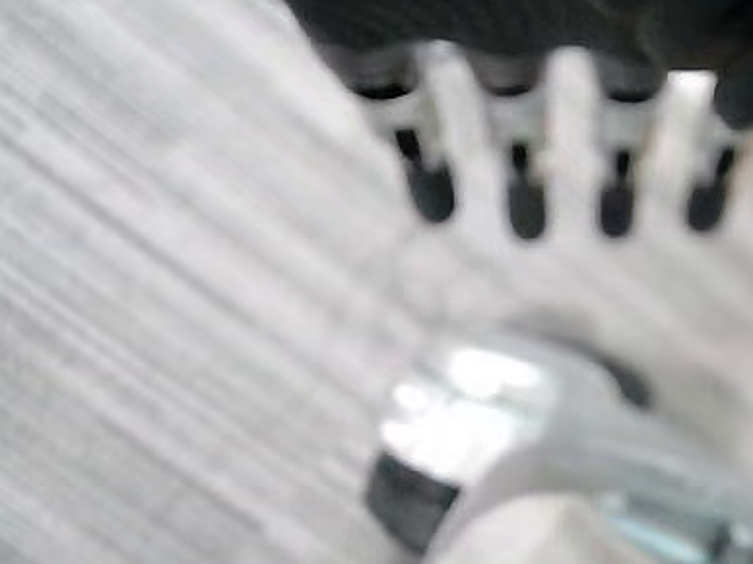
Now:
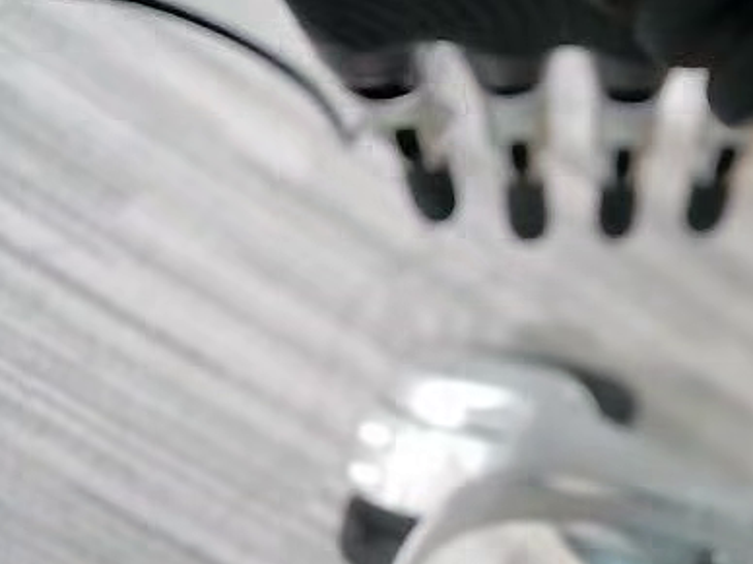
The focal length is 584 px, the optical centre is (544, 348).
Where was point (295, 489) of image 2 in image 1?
[312, 443]
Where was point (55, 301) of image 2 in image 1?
[95, 236]
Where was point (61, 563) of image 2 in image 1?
[79, 491]
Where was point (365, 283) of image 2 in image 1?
[398, 249]
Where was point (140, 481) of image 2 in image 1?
[163, 420]
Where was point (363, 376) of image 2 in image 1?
[387, 341]
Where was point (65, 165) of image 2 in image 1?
[115, 103]
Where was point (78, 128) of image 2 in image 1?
[131, 68]
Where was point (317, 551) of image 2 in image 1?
[328, 504]
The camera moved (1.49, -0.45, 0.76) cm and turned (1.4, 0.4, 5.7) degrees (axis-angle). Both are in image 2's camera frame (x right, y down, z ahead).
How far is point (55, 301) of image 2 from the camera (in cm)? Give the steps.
Same point in image 1: (95, 236)
Lens distortion: small
Without the rotation = (95, 236) rotated by (-1.4, -0.4, -5.7) degrees = (82, 295)
Parallax in x = 82 - 55 = 27 px
Pixels from centre = 82 - 544 = -462 px
Depth = (focal length * move right - pixels from centre * move ahead) / parallax = (584 * 1.49 - (-462) * 0.76) / 27 = (870.16 - (-351.12)) / 27 = 1221.28 / 27 = 45.2 cm
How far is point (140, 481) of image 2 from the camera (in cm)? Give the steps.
Same point in image 1: (163, 420)
Lens distortion: small
Without the rotation = (163, 420) rotated by (-1.4, -0.4, -5.7) degrees = (165, 473)
Parallax in x = 165 - 140 = 25 px
Pixels from centre = 165 - 544 = -379 px
Depth = (focal length * move right - pixels from centre * move ahead) / parallax = (584 * 1.49 - (-379) * 0.76) / 25 = (870.16 - (-288.04)) / 25 = 1158.2 / 25 = 46.3 cm
